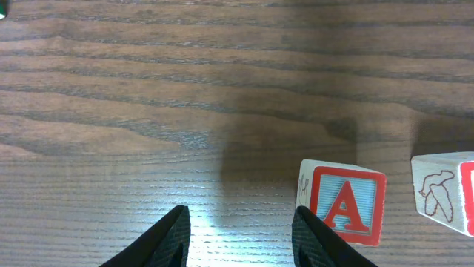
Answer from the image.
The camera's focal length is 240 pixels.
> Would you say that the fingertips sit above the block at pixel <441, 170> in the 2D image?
No.
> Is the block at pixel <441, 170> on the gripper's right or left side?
Right.
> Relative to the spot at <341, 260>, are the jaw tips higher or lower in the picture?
Higher.
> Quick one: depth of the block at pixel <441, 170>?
About 4.1 inches.
